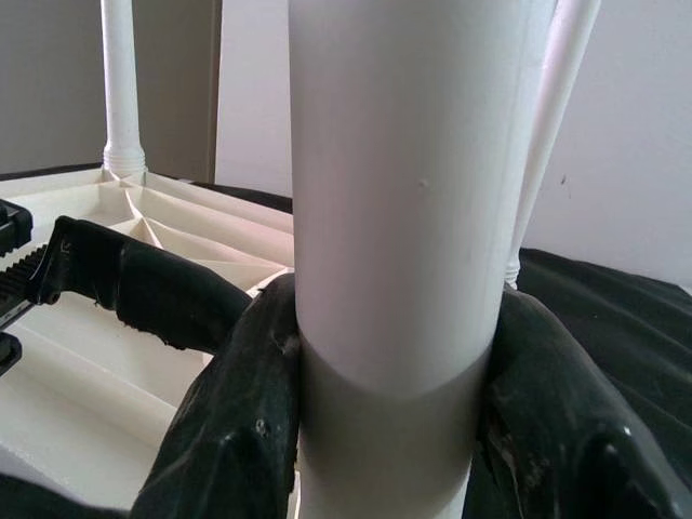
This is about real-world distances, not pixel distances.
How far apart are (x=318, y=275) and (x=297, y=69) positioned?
2.9 centimetres

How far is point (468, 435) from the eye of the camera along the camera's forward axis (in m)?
0.074

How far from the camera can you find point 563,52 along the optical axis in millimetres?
382

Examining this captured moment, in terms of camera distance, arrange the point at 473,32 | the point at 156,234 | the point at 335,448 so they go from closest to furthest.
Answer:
the point at 473,32 → the point at 335,448 → the point at 156,234

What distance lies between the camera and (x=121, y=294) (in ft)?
0.452

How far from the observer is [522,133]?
60 mm

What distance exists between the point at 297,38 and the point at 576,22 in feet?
1.350

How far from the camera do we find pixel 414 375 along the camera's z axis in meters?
0.064

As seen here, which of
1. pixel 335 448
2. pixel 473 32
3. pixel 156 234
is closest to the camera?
pixel 473 32

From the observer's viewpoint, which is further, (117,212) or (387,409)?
(117,212)

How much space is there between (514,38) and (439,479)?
0.224 ft

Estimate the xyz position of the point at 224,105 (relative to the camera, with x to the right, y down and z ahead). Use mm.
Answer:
(-203, -250, 735)

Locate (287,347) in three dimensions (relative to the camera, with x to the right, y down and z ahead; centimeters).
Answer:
(-0.9, 1.4, 6.8)

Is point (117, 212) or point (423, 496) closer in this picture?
point (423, 496)

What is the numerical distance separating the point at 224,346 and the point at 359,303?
0.023 metres

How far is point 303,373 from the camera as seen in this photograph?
72 mm

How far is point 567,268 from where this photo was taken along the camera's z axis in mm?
625

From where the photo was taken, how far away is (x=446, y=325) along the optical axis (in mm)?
62

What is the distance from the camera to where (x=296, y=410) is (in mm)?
68

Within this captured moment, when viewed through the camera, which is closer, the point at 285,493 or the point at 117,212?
the point at 285,493

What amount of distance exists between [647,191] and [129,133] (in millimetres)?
697

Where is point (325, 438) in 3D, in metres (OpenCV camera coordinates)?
(-0.003, 0.031, 0.073)
